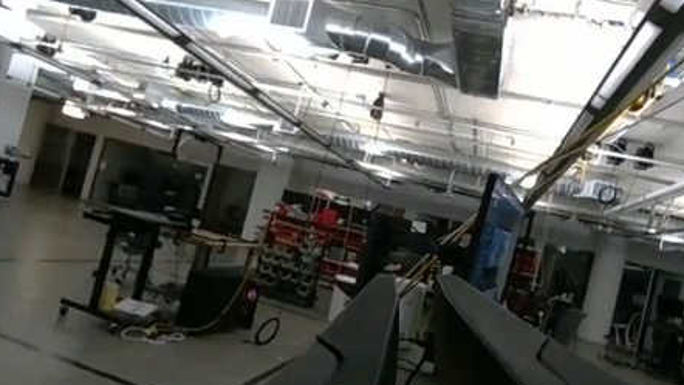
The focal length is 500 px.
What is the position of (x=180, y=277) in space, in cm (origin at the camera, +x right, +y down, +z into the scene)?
(-167.6, 89.1, 530.1)

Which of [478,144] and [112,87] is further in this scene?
[112,87]

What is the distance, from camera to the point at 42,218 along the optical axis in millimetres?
6435

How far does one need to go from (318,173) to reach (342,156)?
0.361m

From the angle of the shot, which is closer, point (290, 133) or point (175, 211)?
point (175, 211)

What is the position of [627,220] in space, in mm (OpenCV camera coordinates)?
(3083, 301, 5200)

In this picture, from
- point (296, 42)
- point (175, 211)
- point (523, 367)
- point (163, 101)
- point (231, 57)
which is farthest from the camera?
point (163, 101)

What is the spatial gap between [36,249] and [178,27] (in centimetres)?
318.3

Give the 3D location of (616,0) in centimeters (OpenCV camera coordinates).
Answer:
(163.9, -114.5, 290.7)

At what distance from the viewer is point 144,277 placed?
4.705 m

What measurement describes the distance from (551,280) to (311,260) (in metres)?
2.745

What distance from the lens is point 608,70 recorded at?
243.7cm

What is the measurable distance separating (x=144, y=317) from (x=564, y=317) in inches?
139.03

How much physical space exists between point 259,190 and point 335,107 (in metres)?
1.336

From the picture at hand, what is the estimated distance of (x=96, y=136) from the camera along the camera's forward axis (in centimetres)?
631.2

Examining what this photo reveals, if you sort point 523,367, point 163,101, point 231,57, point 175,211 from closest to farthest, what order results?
point 523,367 → point 175,211 → point 231,57 → point 163,101

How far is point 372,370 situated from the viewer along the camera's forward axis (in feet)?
0.212

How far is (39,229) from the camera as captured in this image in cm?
633.8

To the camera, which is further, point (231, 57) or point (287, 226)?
point (287, 226)

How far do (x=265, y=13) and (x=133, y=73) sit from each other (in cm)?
257.5

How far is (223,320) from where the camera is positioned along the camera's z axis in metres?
4.769

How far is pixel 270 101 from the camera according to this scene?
5609 mm

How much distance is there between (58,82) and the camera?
6195 mm
